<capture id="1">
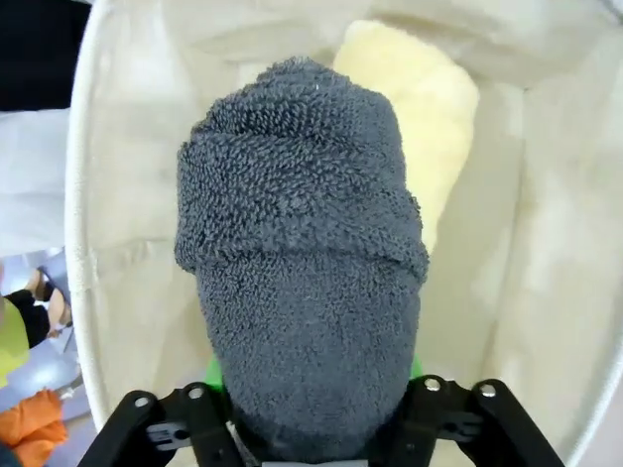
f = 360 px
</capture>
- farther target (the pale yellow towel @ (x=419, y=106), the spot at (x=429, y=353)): The spot at (x=429, y=353).
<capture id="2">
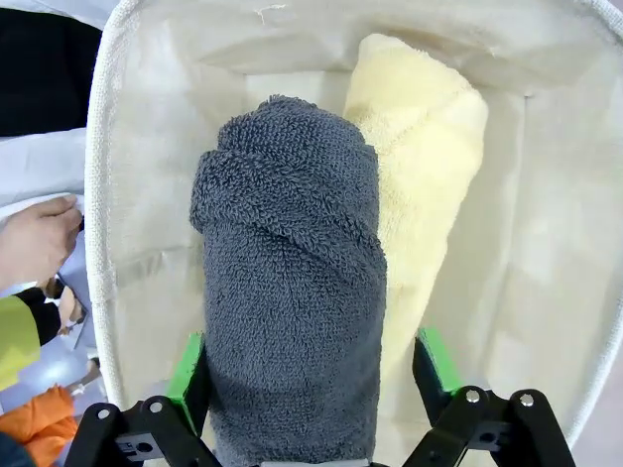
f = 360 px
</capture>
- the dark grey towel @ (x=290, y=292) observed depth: 93 mm.
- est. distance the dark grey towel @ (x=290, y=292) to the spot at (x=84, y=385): 1683 mm.
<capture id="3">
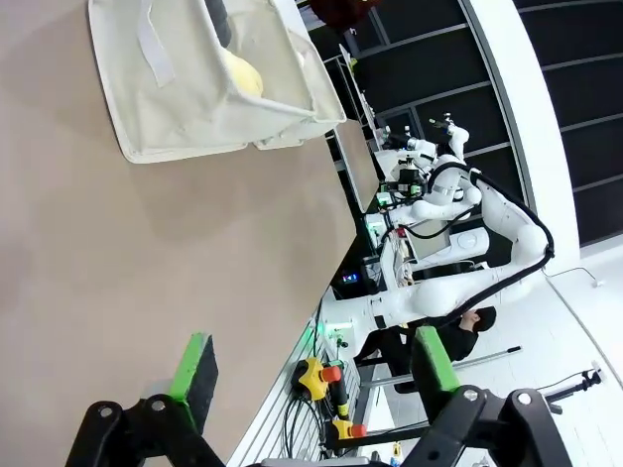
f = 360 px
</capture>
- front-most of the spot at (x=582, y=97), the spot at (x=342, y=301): The spot at (x=342, y=301).
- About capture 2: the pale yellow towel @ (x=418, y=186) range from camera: 163 mm.
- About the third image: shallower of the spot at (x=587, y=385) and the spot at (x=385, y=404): The spot at (x=587, y=385).
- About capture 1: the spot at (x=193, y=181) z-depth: 87 mm.
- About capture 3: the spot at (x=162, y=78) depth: 286 mm.
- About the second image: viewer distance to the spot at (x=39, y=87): 284 mm.
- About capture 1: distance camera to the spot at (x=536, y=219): 191 mm.
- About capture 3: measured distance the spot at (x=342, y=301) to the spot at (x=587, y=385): 732 mm.
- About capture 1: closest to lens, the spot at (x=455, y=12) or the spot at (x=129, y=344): The spot at (x=455, y=12).
